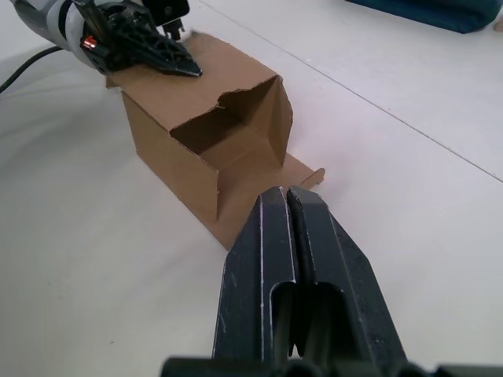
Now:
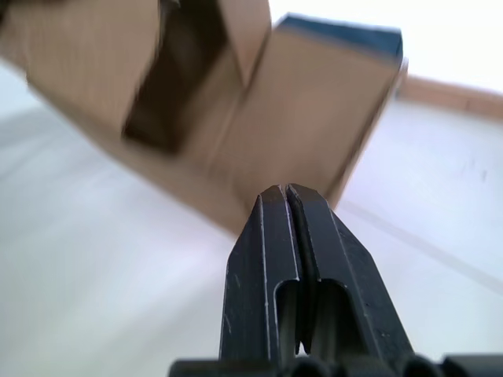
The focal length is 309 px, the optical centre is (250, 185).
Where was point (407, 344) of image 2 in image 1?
on the gripper
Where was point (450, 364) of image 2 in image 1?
on the gripper
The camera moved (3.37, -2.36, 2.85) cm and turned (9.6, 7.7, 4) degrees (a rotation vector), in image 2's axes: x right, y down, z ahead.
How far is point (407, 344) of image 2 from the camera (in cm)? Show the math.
In image 1: it moves with the camera, so can't triangulate
Depth ≈ 5.7 cm
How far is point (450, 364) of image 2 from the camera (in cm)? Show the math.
In image 1: it moves with the camera, so can't triangulate
Depth ≈ 5.0 cm
